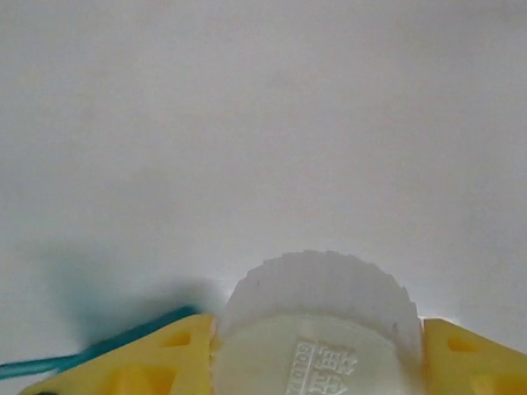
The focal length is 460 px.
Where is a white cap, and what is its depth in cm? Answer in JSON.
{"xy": [316, 367], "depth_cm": 7.9}
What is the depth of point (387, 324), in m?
0.077
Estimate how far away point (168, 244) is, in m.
0.218
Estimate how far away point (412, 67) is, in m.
0.170
